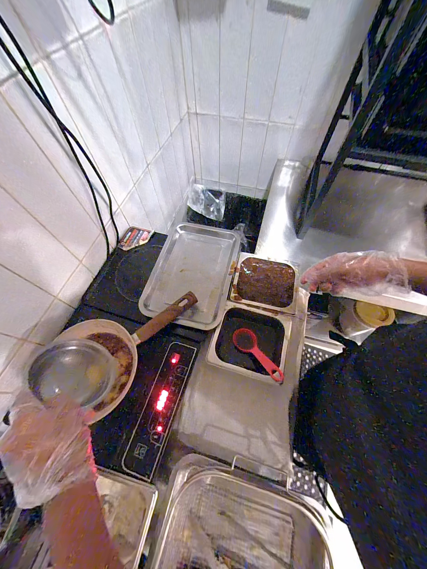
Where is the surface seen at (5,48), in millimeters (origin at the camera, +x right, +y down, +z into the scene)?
(-282, -321, 281)

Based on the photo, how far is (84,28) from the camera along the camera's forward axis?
0.386 metres

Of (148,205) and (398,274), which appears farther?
(148,205)

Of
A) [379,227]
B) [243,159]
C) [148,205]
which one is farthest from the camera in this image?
[243,159]

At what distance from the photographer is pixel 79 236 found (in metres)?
0.506

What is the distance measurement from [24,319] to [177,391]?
35.0cm

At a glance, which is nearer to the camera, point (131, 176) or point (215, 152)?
point (131, 176)

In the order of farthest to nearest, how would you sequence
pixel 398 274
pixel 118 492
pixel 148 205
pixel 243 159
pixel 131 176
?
pixel 243 159 → pixel 148 205 → pixel 131 176 → pixel 118 492 → pixel 398 274

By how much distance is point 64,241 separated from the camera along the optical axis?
0.469 meters

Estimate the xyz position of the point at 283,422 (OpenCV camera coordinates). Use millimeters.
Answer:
(156, 310, 463)

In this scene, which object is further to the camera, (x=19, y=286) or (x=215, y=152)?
(x=215, y=152)

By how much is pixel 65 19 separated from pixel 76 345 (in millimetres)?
574

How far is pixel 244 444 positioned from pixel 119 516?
0.267 meters

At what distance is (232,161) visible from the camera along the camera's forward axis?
1.036m

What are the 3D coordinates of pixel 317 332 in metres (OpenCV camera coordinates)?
(0.598, 0.277, 1.193)

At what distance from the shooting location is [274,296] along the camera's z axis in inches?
21.39

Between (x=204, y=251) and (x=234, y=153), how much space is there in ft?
2.190

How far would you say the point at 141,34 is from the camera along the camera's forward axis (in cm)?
57.2

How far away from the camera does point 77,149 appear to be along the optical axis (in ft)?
1.333

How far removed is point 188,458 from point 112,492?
0.171 meters

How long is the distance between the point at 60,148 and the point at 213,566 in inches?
32.51

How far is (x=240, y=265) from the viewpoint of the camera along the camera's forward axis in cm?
58.4

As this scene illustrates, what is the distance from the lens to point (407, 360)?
385 millimetres
